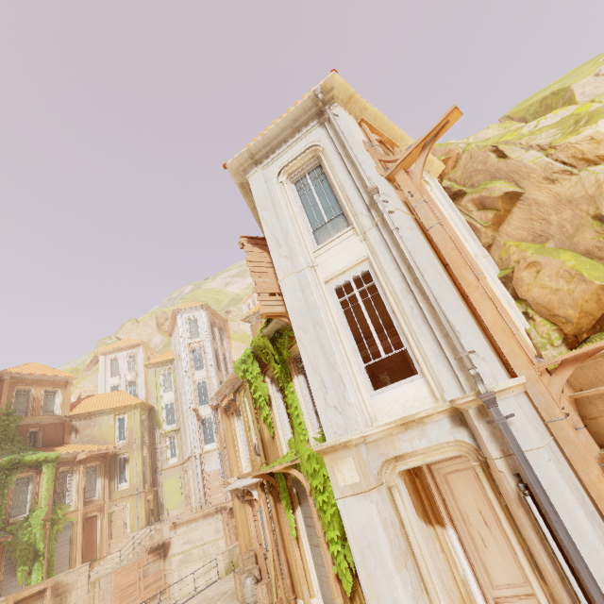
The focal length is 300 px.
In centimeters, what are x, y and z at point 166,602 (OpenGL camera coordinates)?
(-992, -2202, -2212)

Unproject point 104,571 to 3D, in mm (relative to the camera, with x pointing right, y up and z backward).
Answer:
(-14577, -19865, -22266)

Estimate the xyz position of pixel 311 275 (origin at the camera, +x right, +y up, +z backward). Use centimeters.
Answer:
(24, 66, -737)

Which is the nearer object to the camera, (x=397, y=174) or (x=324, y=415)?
(x=324, y=415)

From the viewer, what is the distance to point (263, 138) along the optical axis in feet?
29.1

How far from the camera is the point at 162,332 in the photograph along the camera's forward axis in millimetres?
60344

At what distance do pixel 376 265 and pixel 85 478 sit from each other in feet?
110

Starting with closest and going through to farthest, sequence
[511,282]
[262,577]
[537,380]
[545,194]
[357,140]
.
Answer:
1. [537,380]
2. [357,140]
3. [545,194]
4. [511,282]
5. [262,577]

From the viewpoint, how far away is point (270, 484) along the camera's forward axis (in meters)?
11.5

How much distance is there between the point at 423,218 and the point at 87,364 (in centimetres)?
6531

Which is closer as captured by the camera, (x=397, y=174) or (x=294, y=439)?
(x=397, y=174)

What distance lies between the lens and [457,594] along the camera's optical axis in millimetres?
6242

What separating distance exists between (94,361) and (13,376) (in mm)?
31610

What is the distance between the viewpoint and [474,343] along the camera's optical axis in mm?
5109

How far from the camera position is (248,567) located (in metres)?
13.0

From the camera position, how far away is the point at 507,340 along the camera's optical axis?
509cm

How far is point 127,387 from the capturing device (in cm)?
4153

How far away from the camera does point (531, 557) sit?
4.29 m

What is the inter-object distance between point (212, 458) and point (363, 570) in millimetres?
28316

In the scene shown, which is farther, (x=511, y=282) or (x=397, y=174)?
(x=511, y=282)

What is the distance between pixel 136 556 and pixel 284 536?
19.7m

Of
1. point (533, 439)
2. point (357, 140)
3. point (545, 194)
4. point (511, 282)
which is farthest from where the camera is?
point (511, 282)

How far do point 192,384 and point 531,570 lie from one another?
31935 mm
